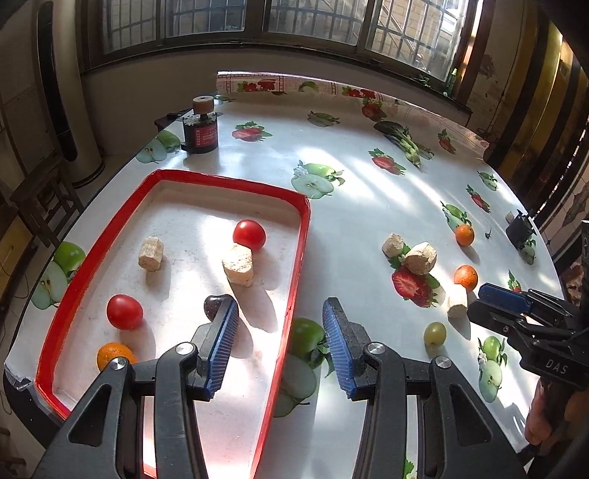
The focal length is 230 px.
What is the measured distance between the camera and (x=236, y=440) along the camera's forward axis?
12.5cm

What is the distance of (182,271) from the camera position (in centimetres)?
21.0

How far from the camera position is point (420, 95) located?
40.82 inches

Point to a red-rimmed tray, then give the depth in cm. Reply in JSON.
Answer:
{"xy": [303, 237], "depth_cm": 23.3}

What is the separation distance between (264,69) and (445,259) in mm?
1326

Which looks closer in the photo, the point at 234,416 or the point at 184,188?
the point at 234,416

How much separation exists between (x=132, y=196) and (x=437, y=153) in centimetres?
69.3

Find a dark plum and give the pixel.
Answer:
[214, 304]

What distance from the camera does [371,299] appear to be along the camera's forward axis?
0.748 ft

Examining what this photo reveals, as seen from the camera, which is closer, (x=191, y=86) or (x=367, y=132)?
(x=367, y=132)

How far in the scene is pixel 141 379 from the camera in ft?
0.194

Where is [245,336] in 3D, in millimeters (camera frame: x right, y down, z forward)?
(-41, 82, 183)

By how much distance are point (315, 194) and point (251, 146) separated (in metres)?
0.154

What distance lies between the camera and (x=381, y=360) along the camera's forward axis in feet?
0.233

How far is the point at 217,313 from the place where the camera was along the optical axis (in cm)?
10.0

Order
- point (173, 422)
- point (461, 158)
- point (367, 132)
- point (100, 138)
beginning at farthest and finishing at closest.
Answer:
point (100, 138)
point (461, 158)
point (367, 132)
point (173, 422)

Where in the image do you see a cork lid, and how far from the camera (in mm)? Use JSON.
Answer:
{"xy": [203, 105], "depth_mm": 294}

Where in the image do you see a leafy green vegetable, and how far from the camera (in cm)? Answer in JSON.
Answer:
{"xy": [401, 140], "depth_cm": 49.0}

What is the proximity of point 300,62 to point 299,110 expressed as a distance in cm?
82.6

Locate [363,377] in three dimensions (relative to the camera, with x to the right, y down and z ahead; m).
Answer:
(0.025, 0.048, 0.069)

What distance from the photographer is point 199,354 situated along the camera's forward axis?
7.3cm
